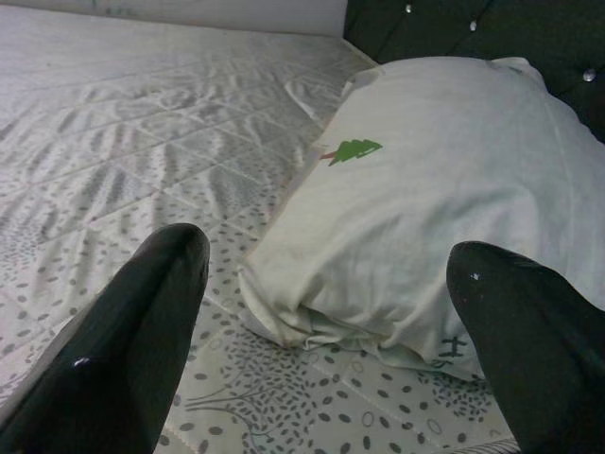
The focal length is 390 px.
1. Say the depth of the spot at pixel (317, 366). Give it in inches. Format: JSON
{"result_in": 11.9}
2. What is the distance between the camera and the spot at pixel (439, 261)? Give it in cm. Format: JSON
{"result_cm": 25.7}
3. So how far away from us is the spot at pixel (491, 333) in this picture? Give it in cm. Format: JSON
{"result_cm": 8.2}
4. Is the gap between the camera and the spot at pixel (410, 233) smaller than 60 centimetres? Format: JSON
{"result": true}
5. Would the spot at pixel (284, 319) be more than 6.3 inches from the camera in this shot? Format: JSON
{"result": true}
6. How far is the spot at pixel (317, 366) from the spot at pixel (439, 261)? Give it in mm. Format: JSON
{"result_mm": 126}
